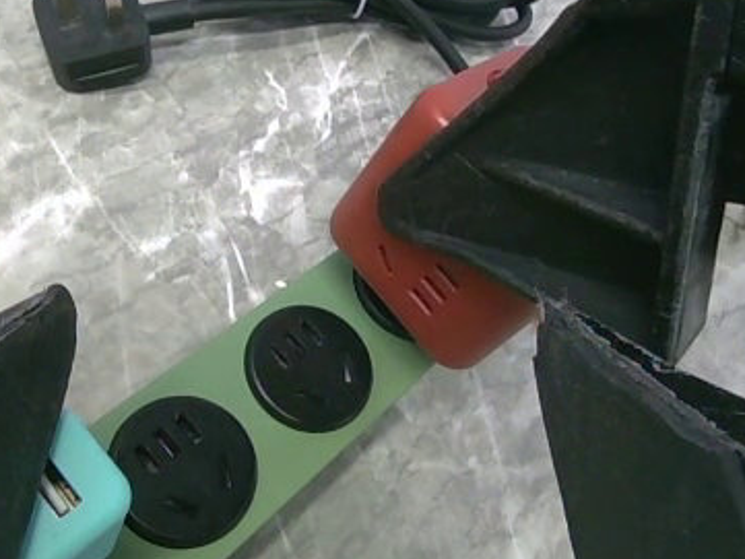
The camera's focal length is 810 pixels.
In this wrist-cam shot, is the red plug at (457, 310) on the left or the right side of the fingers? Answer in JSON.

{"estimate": "right"}

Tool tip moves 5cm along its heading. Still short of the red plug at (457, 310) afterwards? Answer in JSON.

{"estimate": false}

